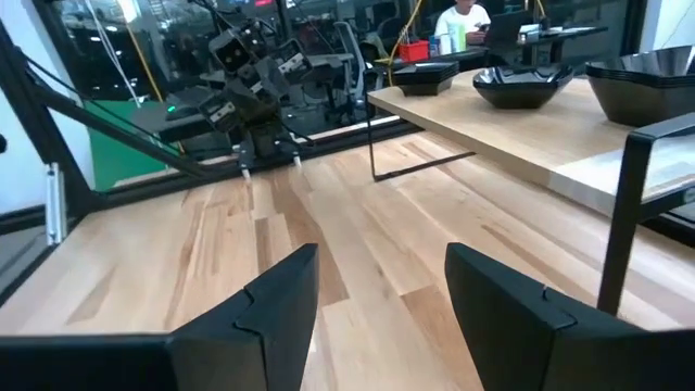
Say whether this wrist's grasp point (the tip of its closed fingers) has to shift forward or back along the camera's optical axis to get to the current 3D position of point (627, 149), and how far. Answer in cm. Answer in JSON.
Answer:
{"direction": "forward", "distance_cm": 4.3}

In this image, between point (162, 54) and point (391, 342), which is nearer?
point (391, 342)

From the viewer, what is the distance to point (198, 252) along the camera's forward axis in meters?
0.473

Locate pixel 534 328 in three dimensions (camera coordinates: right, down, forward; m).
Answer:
(0.032, 0.024, 0.062)

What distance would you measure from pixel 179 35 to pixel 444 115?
356.8 centimetres

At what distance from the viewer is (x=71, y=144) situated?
2.087 ft

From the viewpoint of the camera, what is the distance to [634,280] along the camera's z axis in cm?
30.7

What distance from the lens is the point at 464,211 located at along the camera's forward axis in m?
0.462

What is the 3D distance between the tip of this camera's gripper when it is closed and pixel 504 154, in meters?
0.168

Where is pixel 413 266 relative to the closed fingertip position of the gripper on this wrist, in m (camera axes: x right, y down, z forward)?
(0.052, 0.058, 0.266)

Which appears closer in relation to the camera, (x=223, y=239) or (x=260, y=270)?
(x=260, y=270)

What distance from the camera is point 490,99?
0.331 metres

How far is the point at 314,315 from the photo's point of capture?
9.7 cm

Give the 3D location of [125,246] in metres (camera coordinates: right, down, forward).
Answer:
(-0.344, 0.077, 0.523)

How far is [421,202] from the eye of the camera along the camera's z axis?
50.2cm

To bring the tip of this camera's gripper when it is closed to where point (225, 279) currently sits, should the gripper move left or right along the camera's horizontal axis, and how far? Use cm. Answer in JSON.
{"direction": "left", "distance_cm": 16.2}

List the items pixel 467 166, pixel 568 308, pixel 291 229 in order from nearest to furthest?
pixel 568 308
pixel 291 229
pixel 467 166

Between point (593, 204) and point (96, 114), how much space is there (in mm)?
750

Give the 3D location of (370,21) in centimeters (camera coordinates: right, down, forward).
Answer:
(15.1, -162.8, 327.9)

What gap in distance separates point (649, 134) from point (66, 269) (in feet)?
2.108

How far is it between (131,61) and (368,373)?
3.753m

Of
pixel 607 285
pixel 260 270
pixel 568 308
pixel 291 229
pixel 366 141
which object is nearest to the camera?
pixel 568 308

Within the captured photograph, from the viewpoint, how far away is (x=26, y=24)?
2.746 metres

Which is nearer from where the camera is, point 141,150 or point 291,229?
point 291,229

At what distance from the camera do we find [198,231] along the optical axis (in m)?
0.528

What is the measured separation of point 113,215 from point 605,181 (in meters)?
0.736

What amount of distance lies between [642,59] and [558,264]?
7.45 inches
